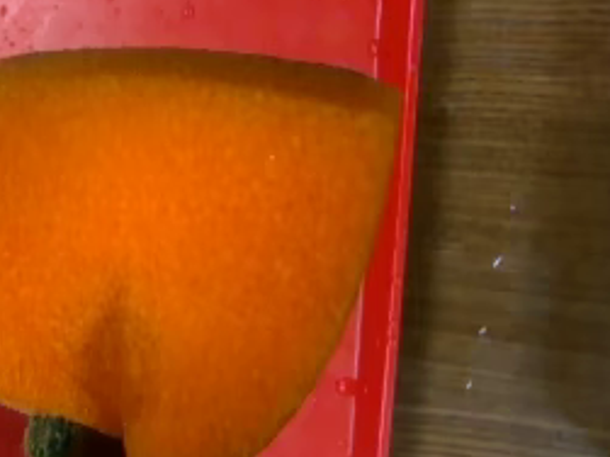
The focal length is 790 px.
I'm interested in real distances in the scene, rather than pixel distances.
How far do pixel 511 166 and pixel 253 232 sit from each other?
0.236 meters

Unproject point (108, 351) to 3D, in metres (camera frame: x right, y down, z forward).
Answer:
(-0.019, 0.012, 0.077)

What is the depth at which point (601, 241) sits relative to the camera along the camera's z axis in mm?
304

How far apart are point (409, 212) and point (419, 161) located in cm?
1.9

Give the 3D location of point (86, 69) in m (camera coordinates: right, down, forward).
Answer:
(-0.022, -0.016, 0.077)

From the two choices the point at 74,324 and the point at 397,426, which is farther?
the point at 397,426

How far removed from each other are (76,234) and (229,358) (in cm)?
1.9

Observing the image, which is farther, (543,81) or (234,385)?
(543,81)

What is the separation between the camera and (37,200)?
0.075 metres

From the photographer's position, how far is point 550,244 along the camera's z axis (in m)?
0.306

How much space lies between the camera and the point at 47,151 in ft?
0.244

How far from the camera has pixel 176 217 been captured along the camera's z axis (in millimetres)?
75

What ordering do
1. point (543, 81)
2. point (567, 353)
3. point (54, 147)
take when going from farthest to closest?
point (567, 353) → point (543, 81) → point (54, 147)

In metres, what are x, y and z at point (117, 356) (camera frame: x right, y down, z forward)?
(-0.018, 0.013, 0.077)

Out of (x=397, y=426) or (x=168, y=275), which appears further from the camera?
(x=397, y=426)

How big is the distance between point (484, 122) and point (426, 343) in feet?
0.287

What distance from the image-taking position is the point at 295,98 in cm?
7.7

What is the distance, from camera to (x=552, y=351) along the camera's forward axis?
318 millimetres

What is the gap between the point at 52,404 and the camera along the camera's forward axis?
0.079 m

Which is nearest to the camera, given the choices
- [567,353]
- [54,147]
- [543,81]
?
[54,147]

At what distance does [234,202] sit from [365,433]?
0.265m

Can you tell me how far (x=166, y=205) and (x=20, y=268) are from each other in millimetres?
16

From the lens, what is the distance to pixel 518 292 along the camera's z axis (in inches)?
12.29
